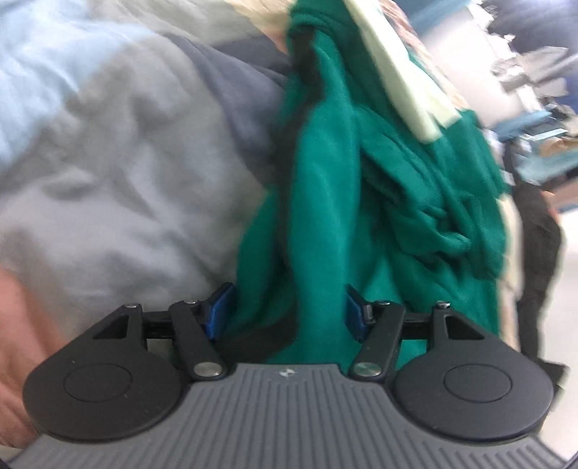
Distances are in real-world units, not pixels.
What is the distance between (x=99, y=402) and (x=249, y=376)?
0.137 feet

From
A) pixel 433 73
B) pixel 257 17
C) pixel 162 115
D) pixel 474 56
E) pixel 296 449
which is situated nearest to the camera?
pixel 296 449

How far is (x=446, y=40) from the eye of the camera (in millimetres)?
1636

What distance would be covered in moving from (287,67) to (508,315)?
2.607 ft

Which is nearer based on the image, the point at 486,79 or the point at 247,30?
the point at 247,30

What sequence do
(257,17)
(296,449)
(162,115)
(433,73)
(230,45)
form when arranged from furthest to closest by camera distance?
(433,73) → (257,17) → (230,45) → (162,115) → (296,449)

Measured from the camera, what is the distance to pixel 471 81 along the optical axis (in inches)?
71.46

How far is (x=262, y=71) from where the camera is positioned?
0.220 meters

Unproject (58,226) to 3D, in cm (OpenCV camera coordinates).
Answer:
(-12.1, -0.2, 10.3)

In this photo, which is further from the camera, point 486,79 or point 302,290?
point 486,79

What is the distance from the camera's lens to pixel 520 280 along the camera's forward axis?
0.592 m

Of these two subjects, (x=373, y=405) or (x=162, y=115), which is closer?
(x=373, y=405)

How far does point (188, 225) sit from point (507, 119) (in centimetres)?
296.8

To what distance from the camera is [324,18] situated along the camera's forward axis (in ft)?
0.708

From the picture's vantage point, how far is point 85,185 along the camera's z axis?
11.8 centimetres

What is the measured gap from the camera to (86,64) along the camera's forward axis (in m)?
0.104

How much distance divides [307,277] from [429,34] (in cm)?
262.2

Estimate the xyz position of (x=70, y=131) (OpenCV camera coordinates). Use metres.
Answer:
(-0.125, -0.056, 0.108)

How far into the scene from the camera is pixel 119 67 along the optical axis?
0.118 meters

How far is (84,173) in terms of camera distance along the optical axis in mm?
118

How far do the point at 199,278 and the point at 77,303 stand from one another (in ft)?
0.250

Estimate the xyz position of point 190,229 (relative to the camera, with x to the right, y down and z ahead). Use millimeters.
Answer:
(-61, 0, 156)

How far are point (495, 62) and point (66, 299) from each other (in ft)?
8.764
